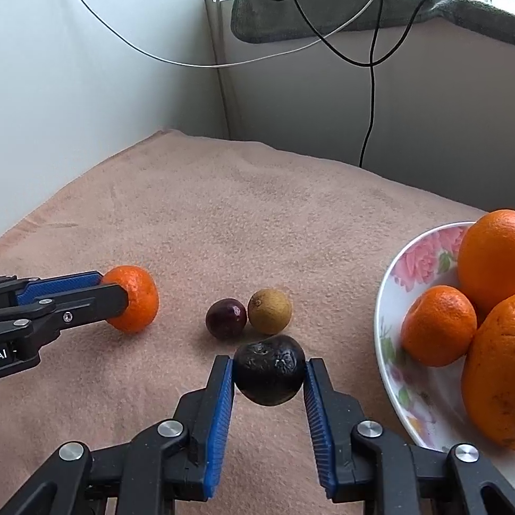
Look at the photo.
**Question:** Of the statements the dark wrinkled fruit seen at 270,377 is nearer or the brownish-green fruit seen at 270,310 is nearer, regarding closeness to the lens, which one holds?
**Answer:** The dark wrinkled fruit is nearer

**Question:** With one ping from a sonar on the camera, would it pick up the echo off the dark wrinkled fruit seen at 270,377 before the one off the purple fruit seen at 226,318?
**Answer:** Yes

